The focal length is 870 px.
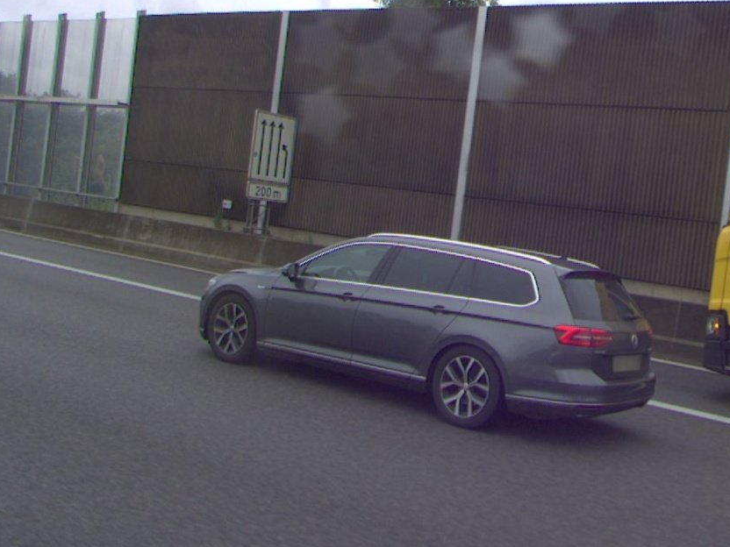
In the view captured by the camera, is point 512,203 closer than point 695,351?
No

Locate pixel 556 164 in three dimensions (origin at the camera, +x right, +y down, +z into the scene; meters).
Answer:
(3.89, -2.15, 17.20)

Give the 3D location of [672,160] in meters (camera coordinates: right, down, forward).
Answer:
(5.78, -2.05, 15.59)

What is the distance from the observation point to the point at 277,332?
26.9 feet

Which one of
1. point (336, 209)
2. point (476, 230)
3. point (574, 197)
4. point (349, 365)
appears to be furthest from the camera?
point (336, 209)

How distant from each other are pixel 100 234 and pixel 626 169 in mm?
14366

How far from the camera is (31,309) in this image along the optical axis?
1089 cm

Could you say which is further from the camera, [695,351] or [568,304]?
[568,304]

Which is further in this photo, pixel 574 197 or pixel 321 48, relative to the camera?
pixel 321 48

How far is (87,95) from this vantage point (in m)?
28.3

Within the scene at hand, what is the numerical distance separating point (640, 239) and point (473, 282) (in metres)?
10.0

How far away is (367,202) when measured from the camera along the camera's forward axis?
2049 centimetres

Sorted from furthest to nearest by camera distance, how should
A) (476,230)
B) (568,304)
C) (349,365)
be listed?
(476,230) > (349,365) > (568,304)

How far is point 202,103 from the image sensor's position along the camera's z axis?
24330 mm

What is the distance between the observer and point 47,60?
29815mm

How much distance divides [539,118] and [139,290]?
8350 millimetres

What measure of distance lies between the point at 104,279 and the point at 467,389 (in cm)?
991

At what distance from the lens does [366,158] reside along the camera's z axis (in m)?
20.5

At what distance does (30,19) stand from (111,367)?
25.6 metres

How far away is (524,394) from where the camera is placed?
6.57 metres

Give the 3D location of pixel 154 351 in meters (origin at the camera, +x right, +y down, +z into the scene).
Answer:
(-1.97, 0.72, 8.99)

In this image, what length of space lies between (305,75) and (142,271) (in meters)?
6.61

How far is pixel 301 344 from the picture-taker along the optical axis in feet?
26.8
